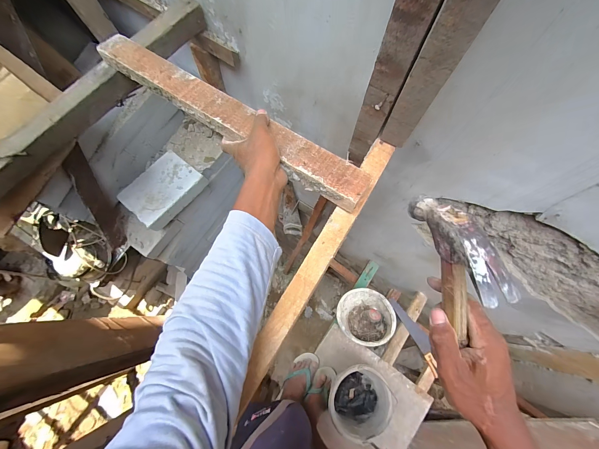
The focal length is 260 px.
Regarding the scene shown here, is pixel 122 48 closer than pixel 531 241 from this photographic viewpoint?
Yes

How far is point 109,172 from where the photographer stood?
3.277 feet

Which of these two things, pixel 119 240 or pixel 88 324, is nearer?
pixel 119 240

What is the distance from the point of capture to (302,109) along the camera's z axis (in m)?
0.699

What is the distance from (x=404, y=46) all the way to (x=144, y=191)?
103.8 cm

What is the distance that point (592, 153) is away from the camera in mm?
374

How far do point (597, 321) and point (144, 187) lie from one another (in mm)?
1501

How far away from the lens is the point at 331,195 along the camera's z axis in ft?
1.284

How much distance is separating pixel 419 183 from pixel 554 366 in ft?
3.737

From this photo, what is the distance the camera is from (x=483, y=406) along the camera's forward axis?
256 mm

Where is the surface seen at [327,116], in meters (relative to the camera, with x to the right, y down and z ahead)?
(0.069, -0.265, 0.647)

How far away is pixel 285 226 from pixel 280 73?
97.9cm

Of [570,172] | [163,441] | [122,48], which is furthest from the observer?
[122,48]

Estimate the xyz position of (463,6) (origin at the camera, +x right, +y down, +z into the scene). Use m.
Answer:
(0.148, -0.198, 0.239)

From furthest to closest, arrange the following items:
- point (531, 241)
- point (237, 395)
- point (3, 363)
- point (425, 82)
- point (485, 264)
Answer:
point (3, 363)
point (531, 241)
point (425, 82)
point (237, 395)
point (485, 264)

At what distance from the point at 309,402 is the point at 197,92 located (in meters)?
1.213

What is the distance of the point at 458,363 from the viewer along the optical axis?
0.266 meters

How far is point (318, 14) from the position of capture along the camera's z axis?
451 millimetres

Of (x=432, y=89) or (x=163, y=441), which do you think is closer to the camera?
(x=163, y=441)

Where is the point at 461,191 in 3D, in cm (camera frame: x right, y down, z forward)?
(37.3, -7.5, 60.8)

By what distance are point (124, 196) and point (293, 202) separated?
700mm

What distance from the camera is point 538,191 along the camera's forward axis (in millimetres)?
480

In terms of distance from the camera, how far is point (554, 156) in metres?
0.417
